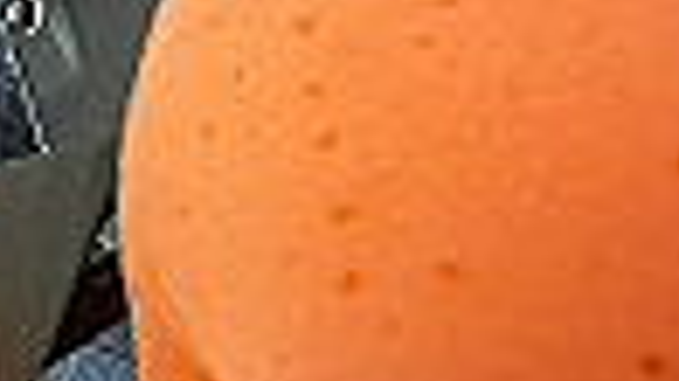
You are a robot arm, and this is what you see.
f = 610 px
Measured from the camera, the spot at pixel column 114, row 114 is 593 millimeters away.
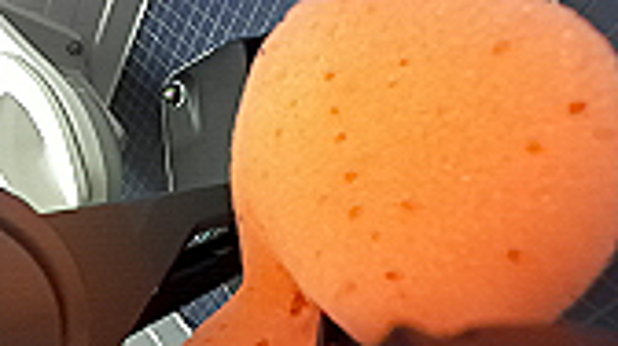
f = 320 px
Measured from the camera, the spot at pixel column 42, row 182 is 701 millimeters away.
